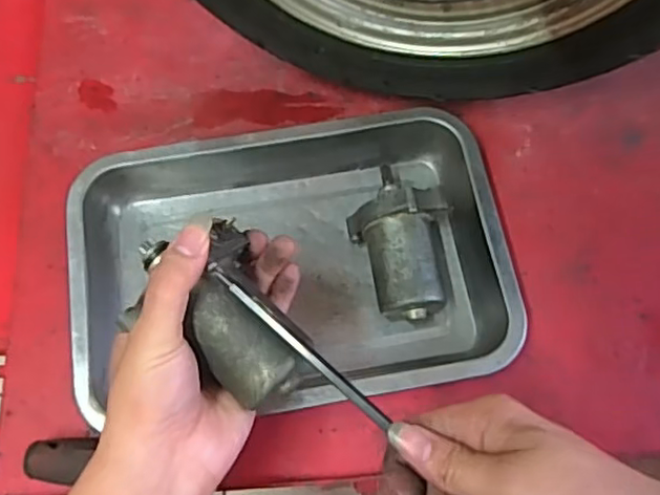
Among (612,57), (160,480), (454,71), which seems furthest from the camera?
(454,71)

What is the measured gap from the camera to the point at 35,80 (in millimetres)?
582

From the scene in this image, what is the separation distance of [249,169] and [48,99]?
19.9 cm

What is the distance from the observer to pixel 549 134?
1.829 feet

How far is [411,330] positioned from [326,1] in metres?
0.253

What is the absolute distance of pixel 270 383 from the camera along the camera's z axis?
0.332m

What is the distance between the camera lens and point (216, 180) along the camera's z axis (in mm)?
531

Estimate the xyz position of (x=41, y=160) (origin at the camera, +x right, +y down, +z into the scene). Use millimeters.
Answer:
(-241, -72, 552)

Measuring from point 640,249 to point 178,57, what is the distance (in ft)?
1.378

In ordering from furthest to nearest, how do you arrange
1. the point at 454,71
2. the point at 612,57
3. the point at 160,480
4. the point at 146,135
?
the point at 146,135
the point at 454,71
the point at 612,57
the point at 160,480

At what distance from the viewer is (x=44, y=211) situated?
1.759ft

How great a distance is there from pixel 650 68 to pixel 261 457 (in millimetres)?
448

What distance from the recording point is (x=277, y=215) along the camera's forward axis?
532 millimetres

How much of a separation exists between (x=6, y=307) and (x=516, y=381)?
1.287 ft

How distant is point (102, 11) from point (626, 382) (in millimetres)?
542

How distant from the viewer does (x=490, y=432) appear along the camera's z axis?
0.316m

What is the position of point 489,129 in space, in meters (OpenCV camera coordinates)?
(0.134, -0.100, 0.558)

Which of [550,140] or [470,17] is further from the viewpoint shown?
[550,140]

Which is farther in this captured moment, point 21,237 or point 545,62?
point 21,237

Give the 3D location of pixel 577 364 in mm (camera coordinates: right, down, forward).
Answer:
(183, 86, 489)

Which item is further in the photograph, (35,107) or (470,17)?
(35,107)

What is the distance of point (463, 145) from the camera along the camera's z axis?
50.4cm

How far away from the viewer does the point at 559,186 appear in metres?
0.543
